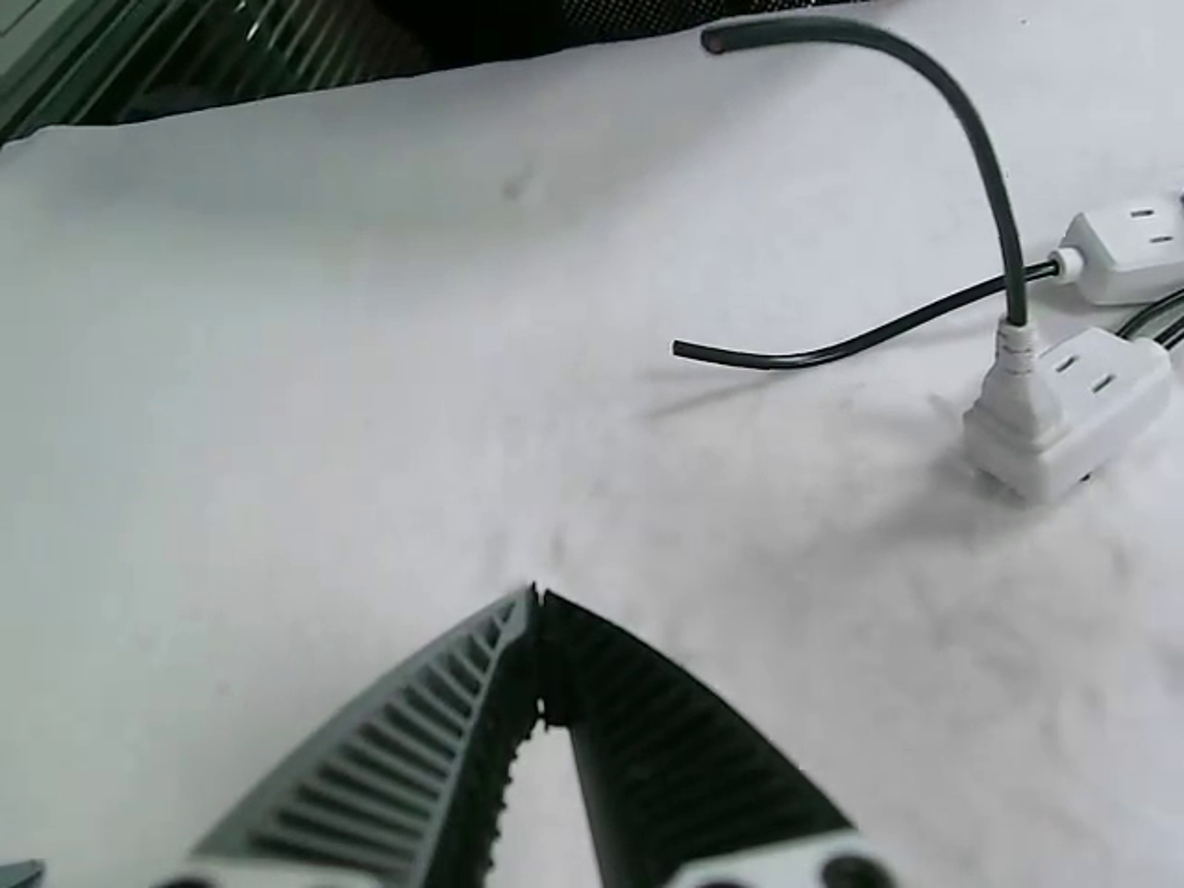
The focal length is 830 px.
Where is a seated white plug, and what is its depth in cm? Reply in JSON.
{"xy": [1055, 415], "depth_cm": 21.2}
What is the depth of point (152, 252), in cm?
41.3
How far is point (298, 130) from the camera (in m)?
0.450
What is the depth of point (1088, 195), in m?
0.296
